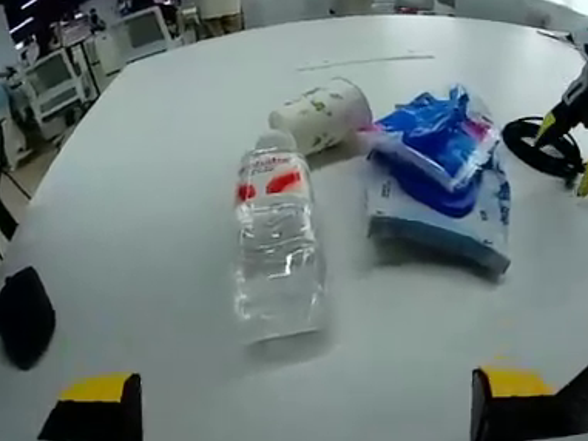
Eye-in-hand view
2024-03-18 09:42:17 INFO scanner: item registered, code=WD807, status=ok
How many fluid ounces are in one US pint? There are 16 US fluid ounces in one US pint.
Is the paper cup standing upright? No, it's on its side.
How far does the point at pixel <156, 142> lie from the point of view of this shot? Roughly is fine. 40 cm
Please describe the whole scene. A white table holds a clear plastic bottle, a pale patterned paper cup on its side and a blue and white plastic package. A black looped object lies on the right, and black and yellow gripper parts show at the bottom edge. Behind the table is a blurry indoor room.
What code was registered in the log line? The registered code was WD807.
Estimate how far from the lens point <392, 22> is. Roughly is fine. 89 cm
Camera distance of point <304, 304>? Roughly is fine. 18 cm
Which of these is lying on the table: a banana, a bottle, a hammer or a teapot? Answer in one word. Bottle
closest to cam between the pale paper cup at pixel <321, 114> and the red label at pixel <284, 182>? the red label
